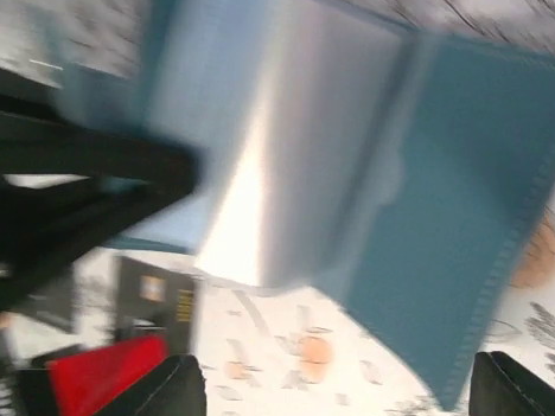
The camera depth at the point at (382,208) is 17 cm.
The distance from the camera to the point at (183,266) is 24 cm.
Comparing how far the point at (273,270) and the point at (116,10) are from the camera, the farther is the point at (116,10).
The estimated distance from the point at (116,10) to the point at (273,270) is 15 cm.
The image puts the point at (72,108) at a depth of 15 cm.
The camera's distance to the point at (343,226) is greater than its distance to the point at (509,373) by 11 cm.
